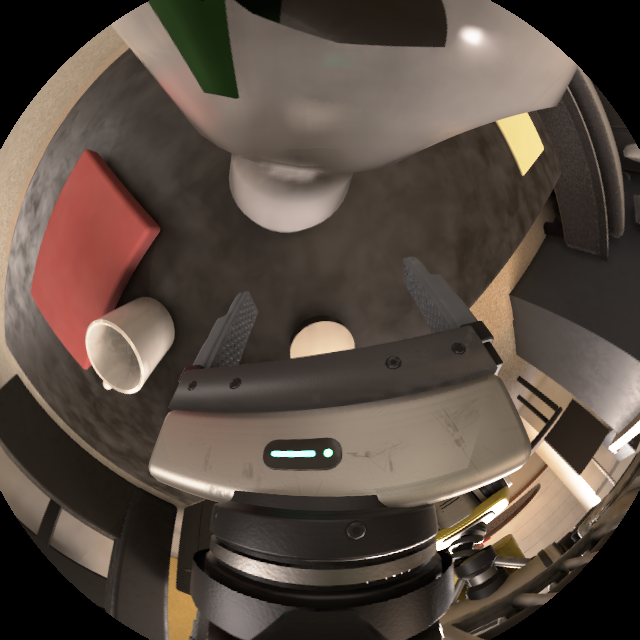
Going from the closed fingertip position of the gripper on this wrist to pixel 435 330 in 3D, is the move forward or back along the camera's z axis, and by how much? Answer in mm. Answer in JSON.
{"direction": "back", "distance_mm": 52}

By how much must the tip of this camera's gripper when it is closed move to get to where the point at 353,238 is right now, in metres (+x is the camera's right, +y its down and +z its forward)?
(0.028, -0.054, 0.047)

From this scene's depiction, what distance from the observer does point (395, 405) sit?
0.157 feet

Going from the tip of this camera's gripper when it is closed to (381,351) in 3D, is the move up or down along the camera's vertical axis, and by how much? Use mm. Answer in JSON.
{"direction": "down", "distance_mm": 34}

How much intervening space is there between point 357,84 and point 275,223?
13.3 cm

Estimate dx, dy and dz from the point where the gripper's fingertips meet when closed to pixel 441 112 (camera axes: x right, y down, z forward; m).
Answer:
(0.009, 0.002, -0.138)

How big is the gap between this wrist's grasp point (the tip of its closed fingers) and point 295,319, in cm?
7.5

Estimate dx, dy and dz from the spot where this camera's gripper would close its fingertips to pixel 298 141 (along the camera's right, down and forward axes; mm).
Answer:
(-7, -2, -126)

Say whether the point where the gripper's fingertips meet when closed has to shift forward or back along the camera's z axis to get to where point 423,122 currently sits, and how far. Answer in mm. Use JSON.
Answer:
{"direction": "back", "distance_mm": 134}

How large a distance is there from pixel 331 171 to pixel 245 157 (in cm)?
1.9

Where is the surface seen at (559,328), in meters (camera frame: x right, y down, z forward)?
(1.081, 0.038, 0.554)

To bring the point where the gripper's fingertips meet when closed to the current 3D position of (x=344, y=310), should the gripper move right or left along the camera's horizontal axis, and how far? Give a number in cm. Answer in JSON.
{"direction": "right", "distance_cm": 2.1}

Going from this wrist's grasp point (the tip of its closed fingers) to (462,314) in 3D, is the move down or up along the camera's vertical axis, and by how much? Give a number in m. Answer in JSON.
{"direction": "down", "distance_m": 0.022}

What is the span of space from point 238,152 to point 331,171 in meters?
0.020

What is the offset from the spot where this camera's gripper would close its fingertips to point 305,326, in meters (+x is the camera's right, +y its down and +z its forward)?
(-0.017, 0.030, 0.055)

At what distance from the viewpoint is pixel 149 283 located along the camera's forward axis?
17.3cm

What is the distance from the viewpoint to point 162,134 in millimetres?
119

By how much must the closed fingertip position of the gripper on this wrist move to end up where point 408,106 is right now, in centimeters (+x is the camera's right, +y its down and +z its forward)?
(0.5, 0.2, -13.7)

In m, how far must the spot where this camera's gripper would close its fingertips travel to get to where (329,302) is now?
0.067

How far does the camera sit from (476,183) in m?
0.193
